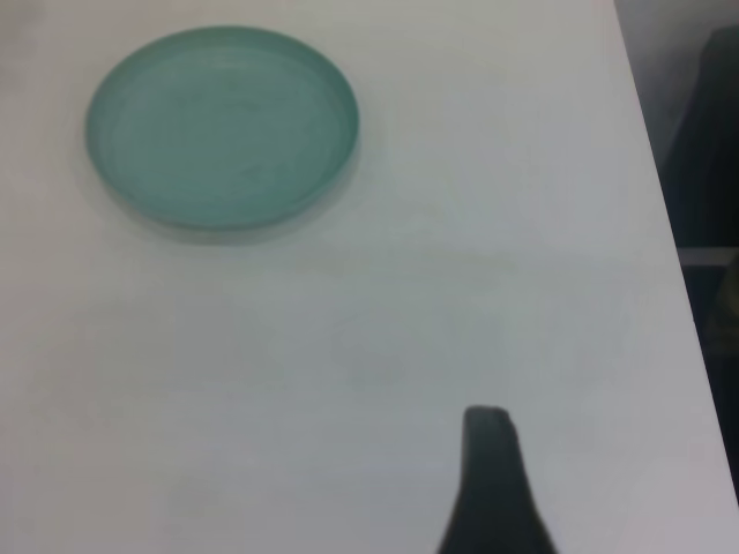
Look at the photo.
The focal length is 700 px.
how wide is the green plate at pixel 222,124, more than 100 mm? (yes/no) Yes.
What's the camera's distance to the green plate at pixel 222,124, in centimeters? 56.1 cm.
